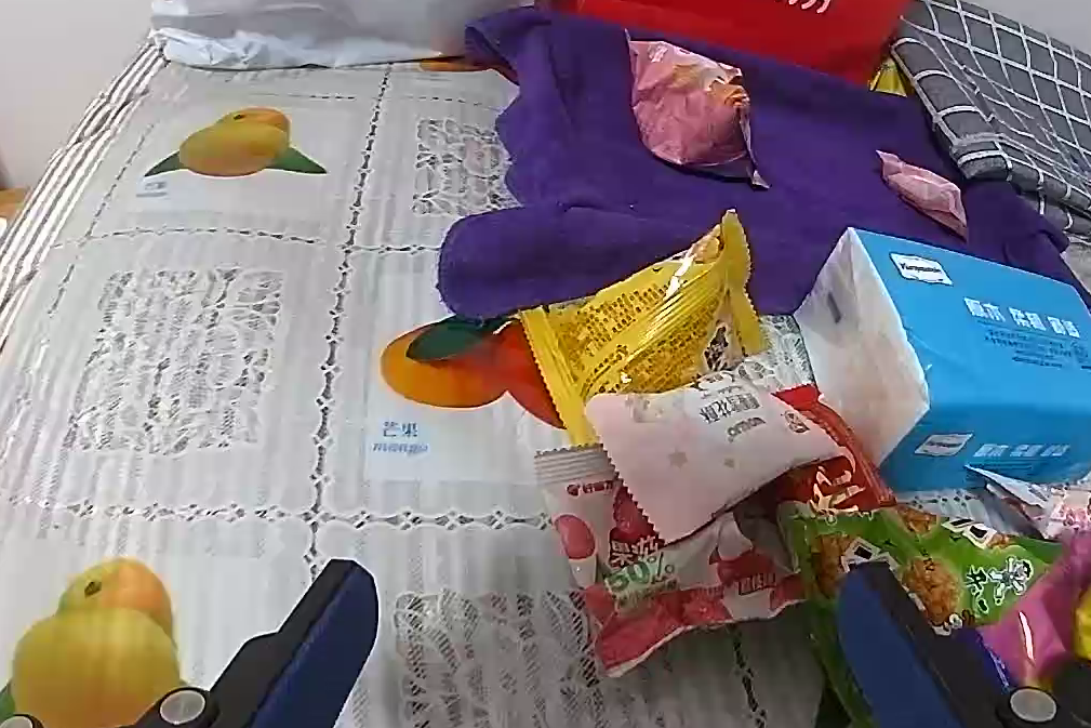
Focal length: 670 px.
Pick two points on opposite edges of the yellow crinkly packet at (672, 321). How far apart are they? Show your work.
True size ~ 7.6 cm
Endpoints: (547, 383), (745, 285)
Size in pixels = sqrt((745 - 547)**2 + (383 - 285)**2) = 221 px
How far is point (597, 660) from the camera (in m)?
0.177
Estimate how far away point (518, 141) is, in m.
0.289
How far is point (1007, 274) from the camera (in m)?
0.259
